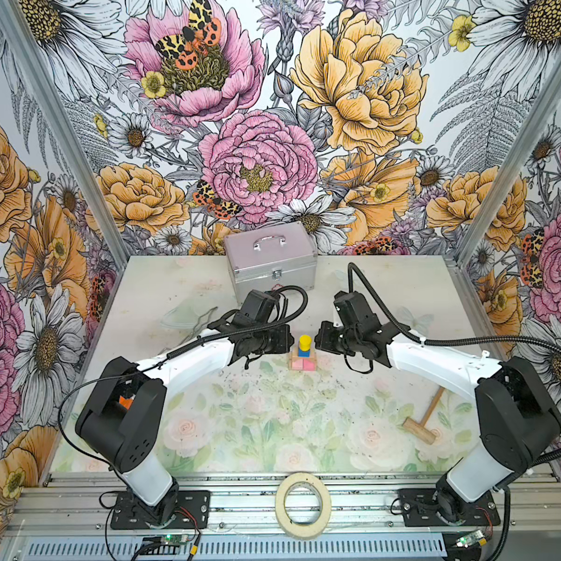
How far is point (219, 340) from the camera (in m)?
0.61
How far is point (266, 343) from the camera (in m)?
0.76
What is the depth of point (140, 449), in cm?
47.0
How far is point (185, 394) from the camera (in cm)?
92.1
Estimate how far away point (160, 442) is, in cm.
83.9
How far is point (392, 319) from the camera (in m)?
0.62
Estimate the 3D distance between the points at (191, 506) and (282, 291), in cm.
49.4
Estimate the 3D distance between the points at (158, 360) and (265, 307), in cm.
25.9
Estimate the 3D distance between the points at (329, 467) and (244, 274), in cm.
53.1
